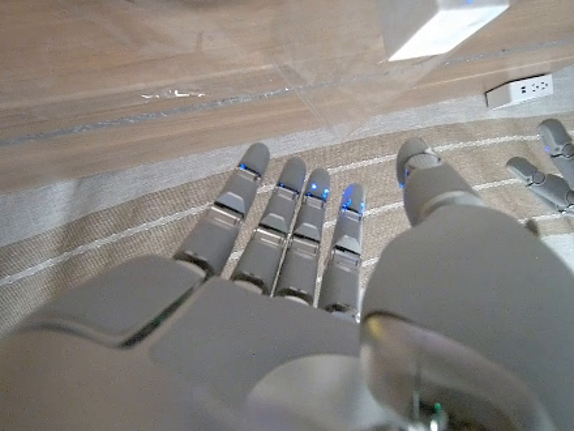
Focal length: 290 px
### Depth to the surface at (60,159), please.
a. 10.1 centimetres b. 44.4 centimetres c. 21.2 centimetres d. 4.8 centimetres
b

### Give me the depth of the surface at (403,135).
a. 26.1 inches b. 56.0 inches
a

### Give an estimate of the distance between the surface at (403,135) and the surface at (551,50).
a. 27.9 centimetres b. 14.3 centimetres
a

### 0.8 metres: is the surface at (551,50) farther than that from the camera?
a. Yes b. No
b

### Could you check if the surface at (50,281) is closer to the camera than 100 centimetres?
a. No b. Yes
b

